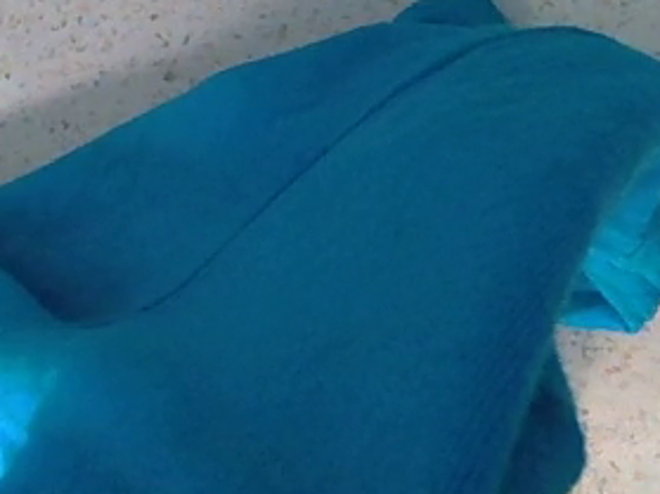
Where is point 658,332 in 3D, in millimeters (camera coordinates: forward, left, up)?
(267, -95, -24)

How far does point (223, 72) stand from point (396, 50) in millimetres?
57

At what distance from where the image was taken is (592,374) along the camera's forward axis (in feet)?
0.89

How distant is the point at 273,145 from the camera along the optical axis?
263 mm

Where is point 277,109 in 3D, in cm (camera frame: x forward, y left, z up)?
(26.8, 1.5, 4.0)

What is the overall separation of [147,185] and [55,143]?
0.07m

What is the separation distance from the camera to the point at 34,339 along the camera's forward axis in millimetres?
273

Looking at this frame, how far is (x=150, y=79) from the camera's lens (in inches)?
12.63

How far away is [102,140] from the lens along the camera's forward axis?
0.30m

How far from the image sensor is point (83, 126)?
32.8 cm

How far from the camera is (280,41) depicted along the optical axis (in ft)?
1.01

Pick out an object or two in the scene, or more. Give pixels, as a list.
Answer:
- cloth (197, 384)

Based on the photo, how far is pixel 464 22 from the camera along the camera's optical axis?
275 mm

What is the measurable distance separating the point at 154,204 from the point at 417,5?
0.333 feet
